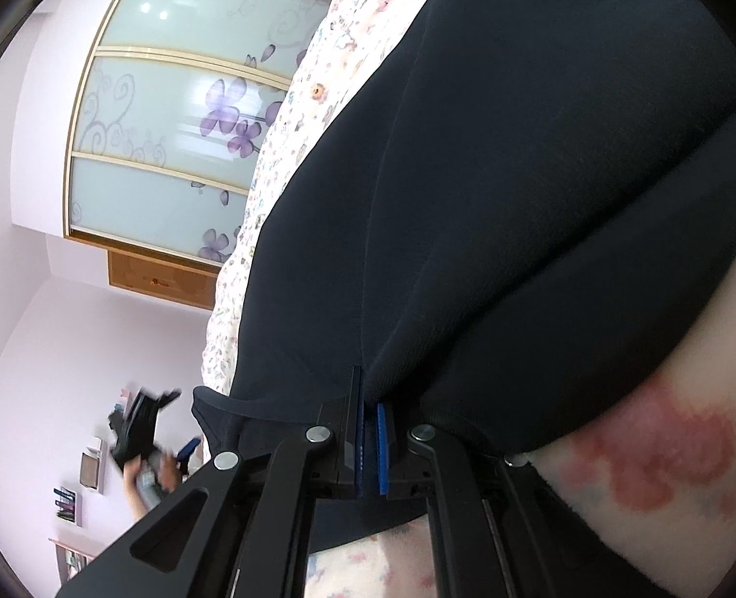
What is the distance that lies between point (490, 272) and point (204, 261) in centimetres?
261.5

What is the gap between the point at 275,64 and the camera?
1.39m

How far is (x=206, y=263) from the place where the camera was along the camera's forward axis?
2.25 meters

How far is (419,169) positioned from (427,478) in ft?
0.31

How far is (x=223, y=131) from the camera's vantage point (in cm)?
160.8

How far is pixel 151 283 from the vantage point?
275.2 centimetres

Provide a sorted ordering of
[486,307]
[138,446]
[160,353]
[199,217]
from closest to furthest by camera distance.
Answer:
[486,307] → [138,446] → [199,217] → [160,353]

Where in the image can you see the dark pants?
(516, 190)

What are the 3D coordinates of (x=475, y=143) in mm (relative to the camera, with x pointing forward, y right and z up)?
(76, 32, 46)

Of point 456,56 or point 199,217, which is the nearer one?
point 456,56

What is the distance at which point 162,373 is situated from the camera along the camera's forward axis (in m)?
2.35

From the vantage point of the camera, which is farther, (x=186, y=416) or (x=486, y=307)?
(x=186, y=416)

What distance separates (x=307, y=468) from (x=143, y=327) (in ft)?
11.52

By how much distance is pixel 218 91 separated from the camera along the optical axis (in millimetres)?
1408

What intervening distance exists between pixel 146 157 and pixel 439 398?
7.893 ft

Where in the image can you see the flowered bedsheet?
(661, 460)

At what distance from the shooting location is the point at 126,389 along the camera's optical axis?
199.1 centimetres

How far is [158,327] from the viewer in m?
2.70

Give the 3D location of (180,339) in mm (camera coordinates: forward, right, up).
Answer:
(2756, -2044, -438)
